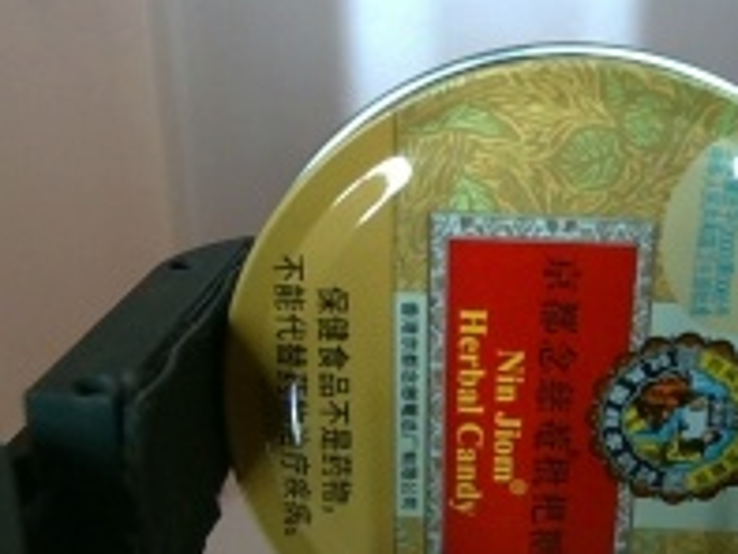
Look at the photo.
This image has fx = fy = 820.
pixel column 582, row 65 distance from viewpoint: 6.5 centimetres
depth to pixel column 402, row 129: 6.8 centimetres
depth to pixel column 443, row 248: 7.0 centimetres
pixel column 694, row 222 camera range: 6.5 centimetres
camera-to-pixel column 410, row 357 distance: 7.3 centimetres
